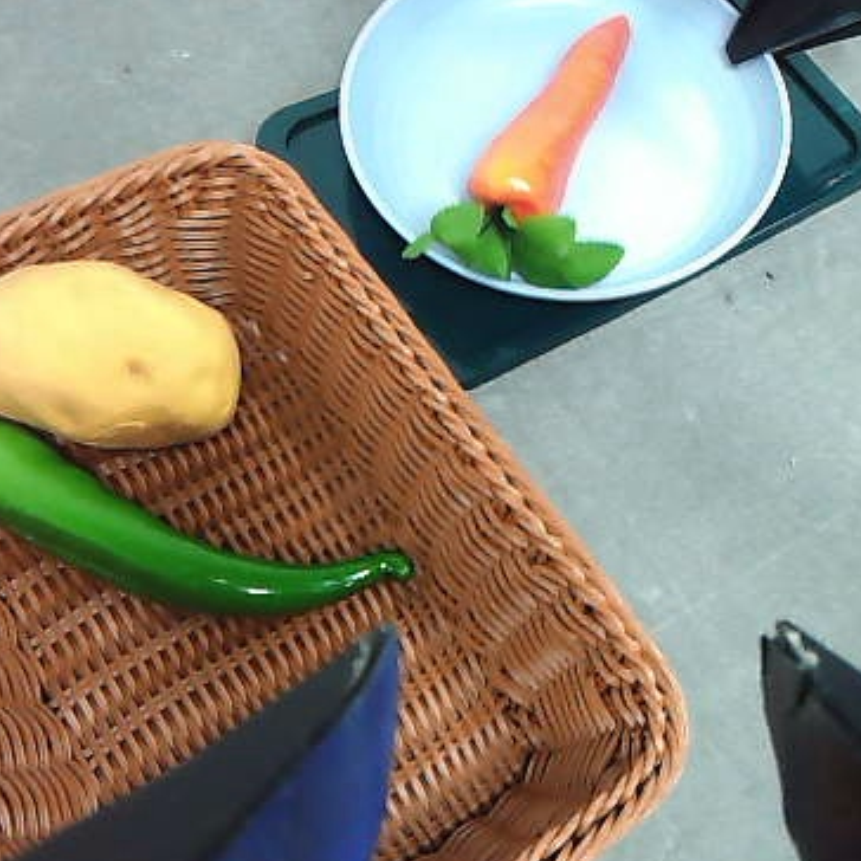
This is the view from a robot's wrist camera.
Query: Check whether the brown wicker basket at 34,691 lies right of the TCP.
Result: No
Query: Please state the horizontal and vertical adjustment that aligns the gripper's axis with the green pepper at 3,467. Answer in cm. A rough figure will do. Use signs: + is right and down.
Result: [-19, 6]
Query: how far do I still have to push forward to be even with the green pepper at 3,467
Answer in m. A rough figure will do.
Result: 0.22
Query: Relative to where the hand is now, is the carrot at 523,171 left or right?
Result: left
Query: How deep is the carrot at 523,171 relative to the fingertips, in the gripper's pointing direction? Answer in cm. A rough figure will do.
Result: 33
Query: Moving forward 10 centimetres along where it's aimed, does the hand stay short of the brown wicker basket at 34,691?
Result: Yes
